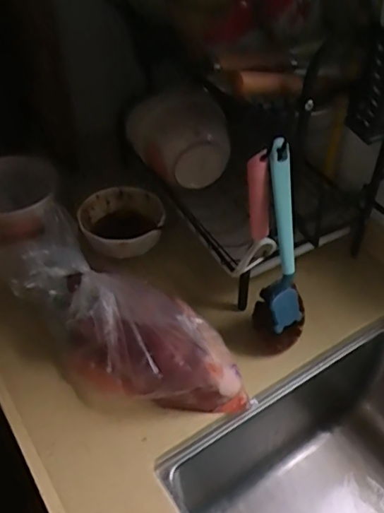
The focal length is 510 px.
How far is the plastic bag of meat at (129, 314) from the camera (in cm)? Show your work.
Edge pixels: (12, 242), (232, 412)
Real size ≈ 35.7 cm
Size in pixels = √((232 − 12)² + (412 − 242)²) = 278 px
Depth = focal length × real size ÷ size in pixels = 510 × 35.7 ÷ 278 = 65.5 cm
